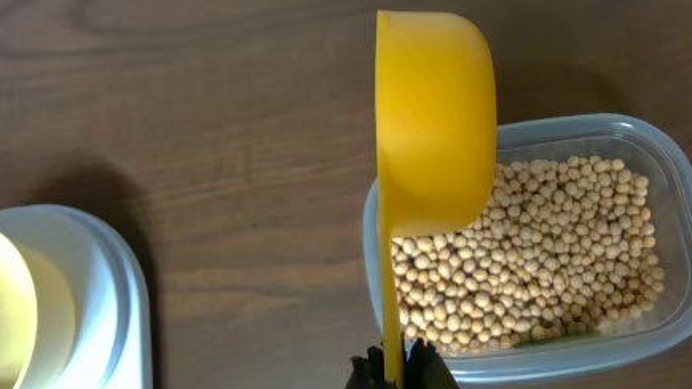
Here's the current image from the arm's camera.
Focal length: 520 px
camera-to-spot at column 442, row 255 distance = 10.0in.
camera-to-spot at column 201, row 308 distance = 13.3in.
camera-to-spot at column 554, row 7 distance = 13.7in.
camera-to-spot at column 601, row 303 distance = 10.1in.
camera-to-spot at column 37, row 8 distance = 16.8in.
